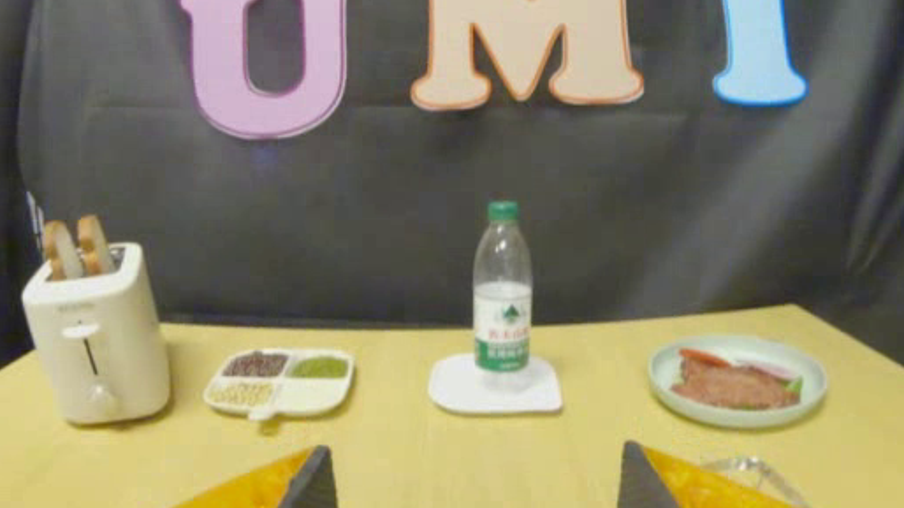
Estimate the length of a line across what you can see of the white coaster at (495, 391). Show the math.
Physical span ≈ 14.4 cm
Edges: (428, 384), (560, 384)
Apparent span = 560 - 428 = 132 px
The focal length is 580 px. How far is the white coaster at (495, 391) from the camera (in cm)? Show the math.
Distance from the camera = focal length × physical span / apparent span = 580 × 14.4 / 132 = 63.3 cm
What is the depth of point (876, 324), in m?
0.915
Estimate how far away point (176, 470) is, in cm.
42.4
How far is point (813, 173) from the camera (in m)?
0.847
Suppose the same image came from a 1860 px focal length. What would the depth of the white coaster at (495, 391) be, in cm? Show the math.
Distance from the camera = focal length × physical span / apparent span = 1860 × 14.4 / 132 = 202.9 cm
